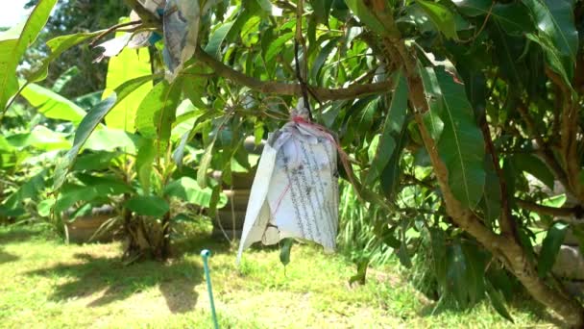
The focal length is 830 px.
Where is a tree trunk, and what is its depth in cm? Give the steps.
Pixel: (474, 222)
Opposite edges: (385, 41), (573, 326)
Apparent span = √((573 − 385)² + (326 − 41)²) = 341 px
Physical span ≈ 81.6 cm
Distance = focal length × physical span / apparent span = 830 × 81.6 / 341 = 198.6 cm
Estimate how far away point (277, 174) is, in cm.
158.1
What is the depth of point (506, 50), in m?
1.679
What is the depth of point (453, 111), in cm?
149.7
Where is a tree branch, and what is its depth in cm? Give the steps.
Pixel: (291, 87)
Opposite edges: (195, 56), (389, 90)
Apparent span = √((389 − 195)² + (90 − 56)²) = 197 px
Physical span ≈ 38.2 cm
Distance = focal length × physical span / apparent span = 830 × 38.2 / 197 = 160.9 cm
